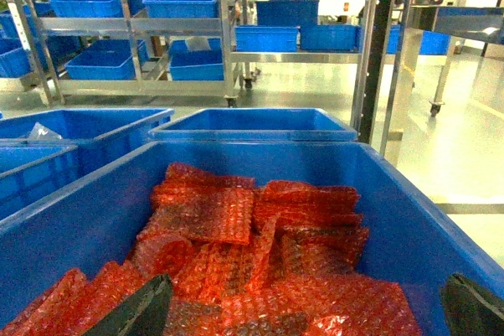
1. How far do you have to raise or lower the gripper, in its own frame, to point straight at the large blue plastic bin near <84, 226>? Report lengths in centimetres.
11.1 centimetres down
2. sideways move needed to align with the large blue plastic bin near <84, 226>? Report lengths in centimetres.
19.8 centimetres left
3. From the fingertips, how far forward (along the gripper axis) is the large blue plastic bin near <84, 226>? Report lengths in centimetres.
19.8 centimetres
